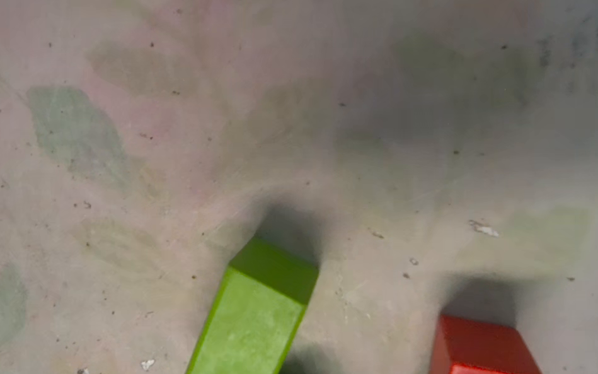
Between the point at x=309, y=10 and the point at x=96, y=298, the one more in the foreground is the point at x=309, y=10.
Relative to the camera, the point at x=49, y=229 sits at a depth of 0.187 m.
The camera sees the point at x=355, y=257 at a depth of 0.168 m.
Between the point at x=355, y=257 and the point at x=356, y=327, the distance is 0.027 m.
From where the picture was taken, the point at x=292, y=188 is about 0.166 m away.
